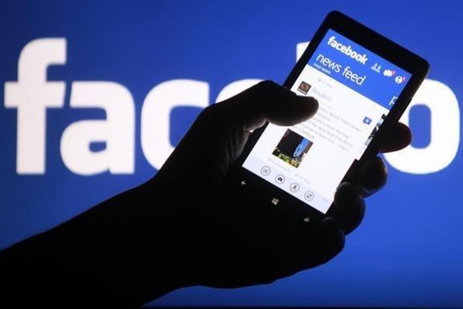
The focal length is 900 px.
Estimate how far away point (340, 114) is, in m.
0.530
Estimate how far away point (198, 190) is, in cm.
51.3
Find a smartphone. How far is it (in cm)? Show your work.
Pixel: (339, 121)
Endpoints: (268, 206), (387, 39)
Size in pixels = sqrt((387 - 268)**2 + (206 - 39)**2) = 205 px
Actual size ~ 12.0 cm
Depth = focal length * actual size / size in pixels = 900 * 12.0 / 205 = 52.7 cm
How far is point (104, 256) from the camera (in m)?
0.496
